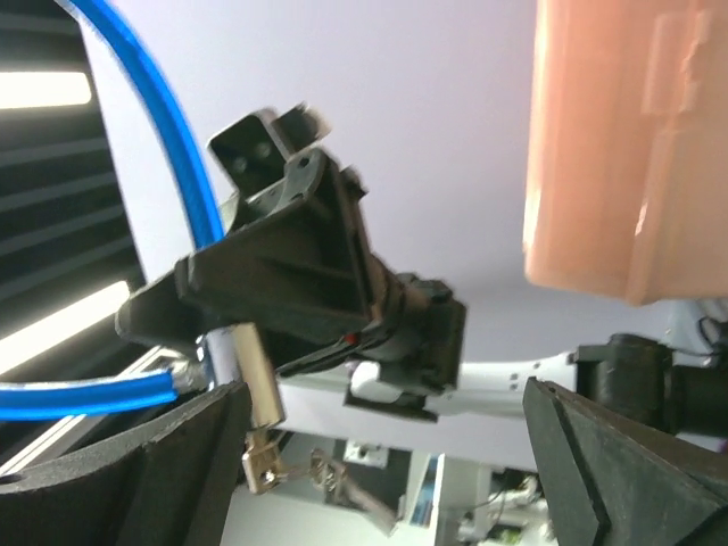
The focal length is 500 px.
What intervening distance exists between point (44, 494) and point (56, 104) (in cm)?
292.4

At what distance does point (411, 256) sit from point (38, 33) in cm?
262.5

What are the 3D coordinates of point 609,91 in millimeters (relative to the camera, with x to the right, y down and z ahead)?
(191, -141, 372)

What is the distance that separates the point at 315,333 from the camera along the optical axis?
21.0cm

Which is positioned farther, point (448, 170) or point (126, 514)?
point (448, 170)

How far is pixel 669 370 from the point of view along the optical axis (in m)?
0.407

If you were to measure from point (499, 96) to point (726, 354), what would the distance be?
0.405 m

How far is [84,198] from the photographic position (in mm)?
2685

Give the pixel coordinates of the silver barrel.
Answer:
[249,364]

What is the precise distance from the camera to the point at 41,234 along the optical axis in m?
2.434

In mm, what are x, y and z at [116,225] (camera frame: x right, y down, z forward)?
(-1381, -264, 2849)

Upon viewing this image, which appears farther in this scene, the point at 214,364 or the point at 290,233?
the point at 290,233

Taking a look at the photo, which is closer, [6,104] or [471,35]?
[471,35]

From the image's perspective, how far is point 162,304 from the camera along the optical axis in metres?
0.178

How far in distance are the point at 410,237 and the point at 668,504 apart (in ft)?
2.352

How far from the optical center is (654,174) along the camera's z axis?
38.0cm

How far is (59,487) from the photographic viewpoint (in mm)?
63

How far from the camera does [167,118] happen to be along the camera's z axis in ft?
0.600
